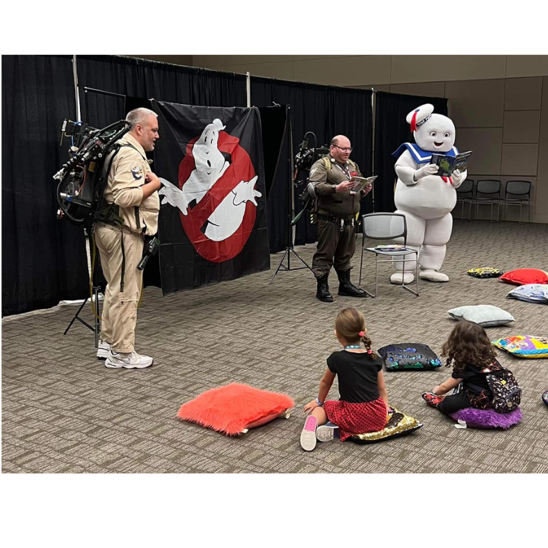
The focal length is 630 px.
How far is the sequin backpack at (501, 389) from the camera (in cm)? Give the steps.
Edge pixels: (501, 366), (501, 412)
Real size ≈ 23.4 cm
Size in pixels = 412 - 366 = 46 px
Distance = focal length × real size / size in pixels = 630 × 23.4 / 46 = 320.5 cm
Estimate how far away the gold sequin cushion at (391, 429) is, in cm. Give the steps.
Edge pixels: (350, 439), (420, 422)
Real size ≈ 34.4 cm
Size in pixels = √((420 - 350)² + (439 - 422)²) = 72 px
Distance = focal length × real size / size in pixels = 630 × 34.4 / 72 = 301.0 cm
